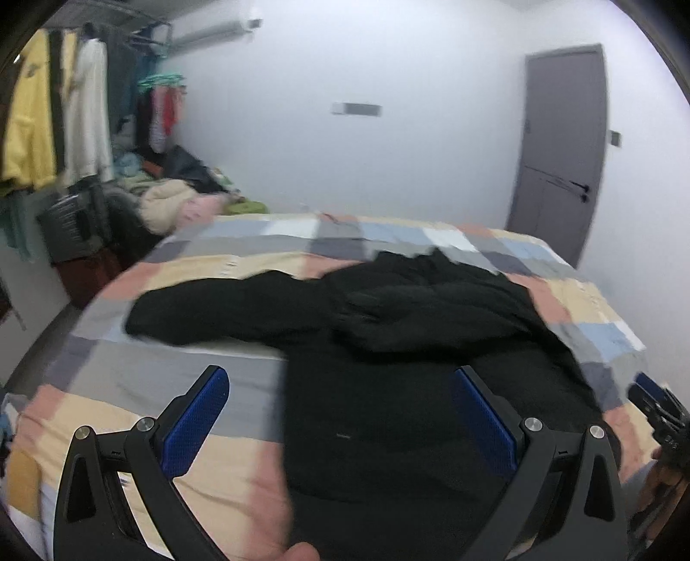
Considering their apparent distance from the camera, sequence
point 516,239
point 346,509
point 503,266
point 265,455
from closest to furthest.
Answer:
point 346,509
point 265,455
point 503,266
point 516,239

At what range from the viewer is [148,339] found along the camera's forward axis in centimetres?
45.0

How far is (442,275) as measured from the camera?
2.069 ft

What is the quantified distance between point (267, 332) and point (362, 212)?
5.731 ft

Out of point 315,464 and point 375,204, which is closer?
point 315,464

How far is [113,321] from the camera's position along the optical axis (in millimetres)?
475

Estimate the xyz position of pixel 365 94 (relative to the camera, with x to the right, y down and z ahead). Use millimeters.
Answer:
(187, -1386, 1514)

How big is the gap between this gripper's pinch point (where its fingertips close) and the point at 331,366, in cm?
28.7

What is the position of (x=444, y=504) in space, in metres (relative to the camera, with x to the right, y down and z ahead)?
(0.116, 0.235, 0.204)

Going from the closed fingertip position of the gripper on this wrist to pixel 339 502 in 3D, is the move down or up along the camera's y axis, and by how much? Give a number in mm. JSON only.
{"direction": "down", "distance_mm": 193}

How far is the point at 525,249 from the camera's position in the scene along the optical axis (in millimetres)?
930

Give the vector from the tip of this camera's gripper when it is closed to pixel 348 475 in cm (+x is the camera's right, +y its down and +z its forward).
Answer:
(1.1, 17.6, 11.9)

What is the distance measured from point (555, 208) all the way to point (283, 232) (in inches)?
71.81

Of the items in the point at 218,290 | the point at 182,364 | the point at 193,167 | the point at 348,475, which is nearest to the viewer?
the point at 348,475

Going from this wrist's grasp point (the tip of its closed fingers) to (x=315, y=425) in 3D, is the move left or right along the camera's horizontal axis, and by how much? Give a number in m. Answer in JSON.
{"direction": "left", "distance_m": 0.031}

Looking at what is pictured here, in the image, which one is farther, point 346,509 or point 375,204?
point 375,204

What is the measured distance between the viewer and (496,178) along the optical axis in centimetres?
180.1

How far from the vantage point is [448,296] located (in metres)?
0.465

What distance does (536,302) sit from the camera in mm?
626

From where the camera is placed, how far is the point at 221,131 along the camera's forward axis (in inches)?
63.68

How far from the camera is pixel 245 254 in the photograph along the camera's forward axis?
779mm

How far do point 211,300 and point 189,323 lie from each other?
0.202 feet

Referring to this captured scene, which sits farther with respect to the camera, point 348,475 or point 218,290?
point 218,290

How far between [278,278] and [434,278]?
0.369 metres

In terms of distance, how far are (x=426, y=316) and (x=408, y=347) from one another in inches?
2.58

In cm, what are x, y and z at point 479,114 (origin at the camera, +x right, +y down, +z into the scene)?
(109.2, -136.0, 152.1)

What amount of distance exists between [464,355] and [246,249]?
0.693 meters
